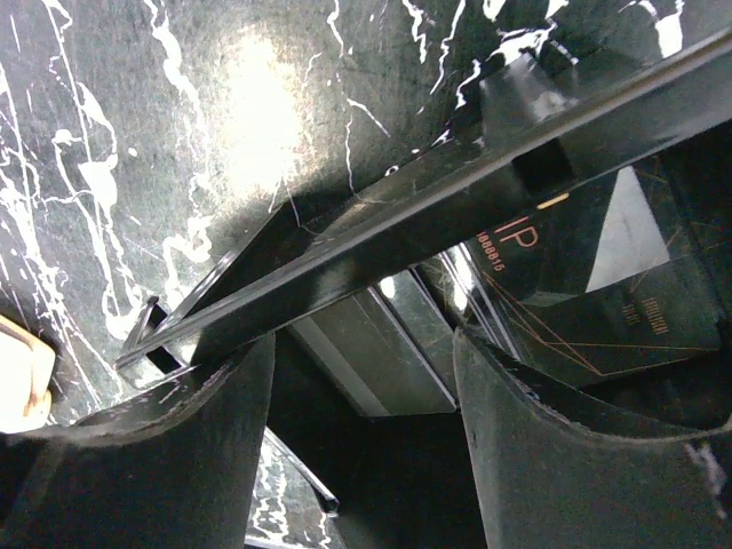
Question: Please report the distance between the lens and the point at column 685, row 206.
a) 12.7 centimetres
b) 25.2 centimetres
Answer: a)

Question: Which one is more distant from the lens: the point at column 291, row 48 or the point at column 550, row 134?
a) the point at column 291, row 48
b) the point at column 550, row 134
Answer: a)

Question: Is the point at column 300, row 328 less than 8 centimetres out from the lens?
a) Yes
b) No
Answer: b)

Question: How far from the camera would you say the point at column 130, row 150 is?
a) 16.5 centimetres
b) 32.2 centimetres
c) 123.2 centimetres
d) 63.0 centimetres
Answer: a)

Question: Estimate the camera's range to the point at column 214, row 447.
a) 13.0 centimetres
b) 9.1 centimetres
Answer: b)

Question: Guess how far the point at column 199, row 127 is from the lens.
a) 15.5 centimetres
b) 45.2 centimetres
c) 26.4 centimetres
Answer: a)

